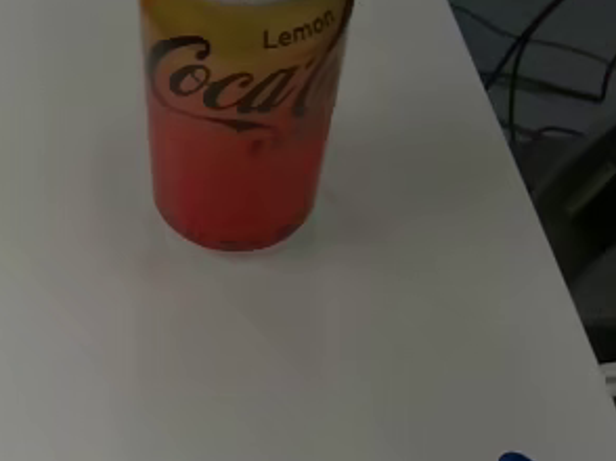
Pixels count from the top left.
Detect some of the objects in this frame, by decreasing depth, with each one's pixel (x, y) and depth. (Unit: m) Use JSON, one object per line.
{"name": "black cable", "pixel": [529, 82], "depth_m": 1.421}
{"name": "black cable", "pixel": [533, 135], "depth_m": 1.356}

